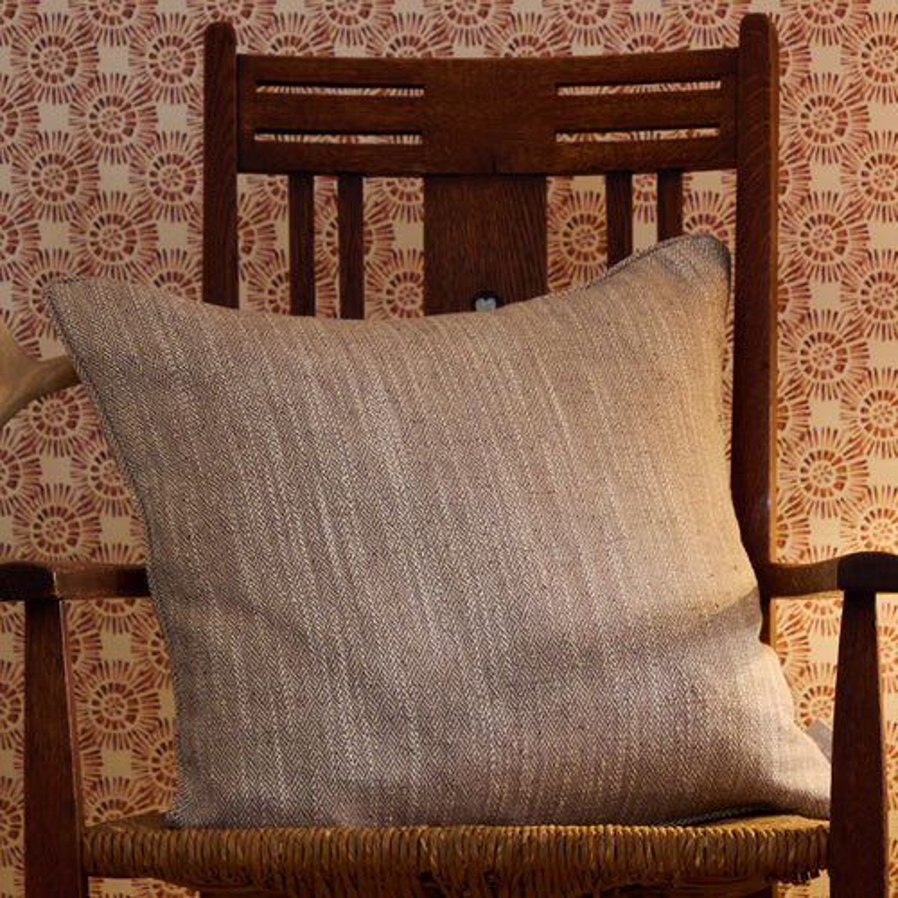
- farthest of the chair backrest and the textured beige cushion at pixel [448, 555]: chair backrest
- farthest of the spot at [397, 466] and the spot at [796, 510]: spot at [796, 510]
- range to the spot at [430, 392] (feet): 4.7
- lens-to-spot at [453, 489] distance (feet): 4.5
- spatial distance the textured beige cushion at pixel [448, 555] to the chair backrest at pixel [505, 176] (feet): 1.6
